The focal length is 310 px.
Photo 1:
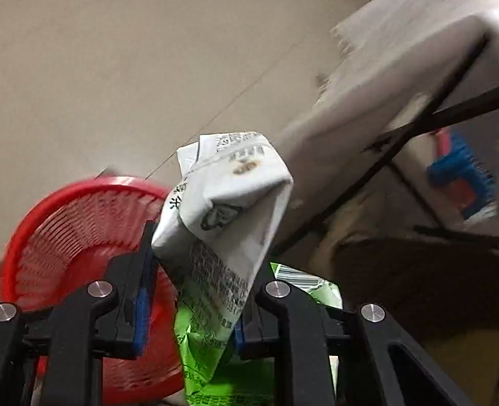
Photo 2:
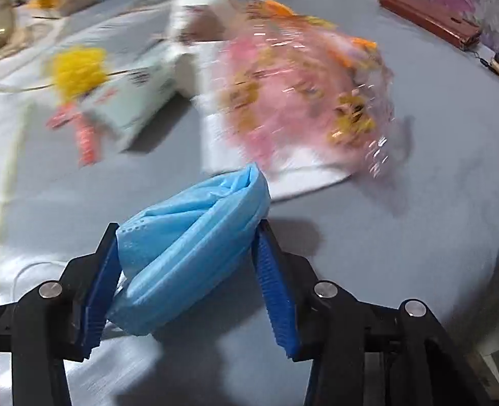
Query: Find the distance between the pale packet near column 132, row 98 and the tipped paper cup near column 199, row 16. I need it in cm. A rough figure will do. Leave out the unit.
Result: 8
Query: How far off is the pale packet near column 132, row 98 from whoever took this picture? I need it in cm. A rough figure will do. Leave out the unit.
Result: 17
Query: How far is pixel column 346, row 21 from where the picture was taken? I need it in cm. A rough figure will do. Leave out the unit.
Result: 31
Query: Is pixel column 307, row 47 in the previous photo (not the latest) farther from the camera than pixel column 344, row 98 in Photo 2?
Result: Yes
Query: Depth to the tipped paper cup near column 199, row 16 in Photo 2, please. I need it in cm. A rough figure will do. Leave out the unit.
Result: 19
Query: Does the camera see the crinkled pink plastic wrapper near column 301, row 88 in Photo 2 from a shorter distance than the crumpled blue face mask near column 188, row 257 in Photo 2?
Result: No
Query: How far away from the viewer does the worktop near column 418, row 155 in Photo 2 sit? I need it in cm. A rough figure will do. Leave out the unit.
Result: 18
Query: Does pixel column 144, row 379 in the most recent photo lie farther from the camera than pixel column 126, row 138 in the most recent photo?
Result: No
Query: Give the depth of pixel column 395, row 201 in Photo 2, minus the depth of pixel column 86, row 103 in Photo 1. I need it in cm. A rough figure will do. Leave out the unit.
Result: -56
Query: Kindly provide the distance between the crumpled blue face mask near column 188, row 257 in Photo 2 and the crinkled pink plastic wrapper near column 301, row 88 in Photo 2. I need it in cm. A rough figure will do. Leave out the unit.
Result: 10
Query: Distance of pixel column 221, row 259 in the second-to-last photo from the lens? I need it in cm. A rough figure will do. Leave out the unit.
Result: 8
